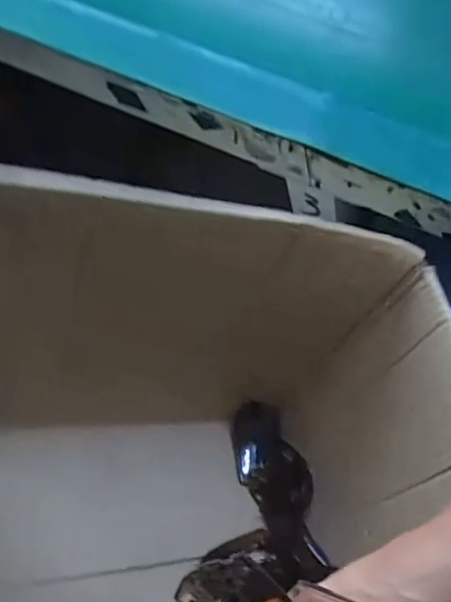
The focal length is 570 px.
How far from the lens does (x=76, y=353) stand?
585 mm

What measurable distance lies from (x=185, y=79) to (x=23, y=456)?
16.26 inches

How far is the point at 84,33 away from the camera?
58.9 cm

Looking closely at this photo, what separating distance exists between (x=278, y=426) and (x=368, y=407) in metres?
0.157

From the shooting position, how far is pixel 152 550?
659mm

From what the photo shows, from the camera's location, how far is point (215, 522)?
0.691 metres

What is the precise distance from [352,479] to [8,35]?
0.563 metres

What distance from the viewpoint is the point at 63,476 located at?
663 mm

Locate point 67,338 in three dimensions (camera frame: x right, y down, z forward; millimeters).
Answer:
(-132, 40, 555)

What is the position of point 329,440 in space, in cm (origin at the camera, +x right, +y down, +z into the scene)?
(12.3, 16.4, 63.5)

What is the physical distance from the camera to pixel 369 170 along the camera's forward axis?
1.550 ft

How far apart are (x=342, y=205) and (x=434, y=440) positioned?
0.276 meters

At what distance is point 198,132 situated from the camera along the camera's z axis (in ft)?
1.906

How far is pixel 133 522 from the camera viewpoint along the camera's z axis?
668 mm

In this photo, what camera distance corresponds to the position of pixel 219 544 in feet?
2.221

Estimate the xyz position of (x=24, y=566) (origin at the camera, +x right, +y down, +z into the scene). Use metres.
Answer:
(-0.201, 0.280, 0.612)
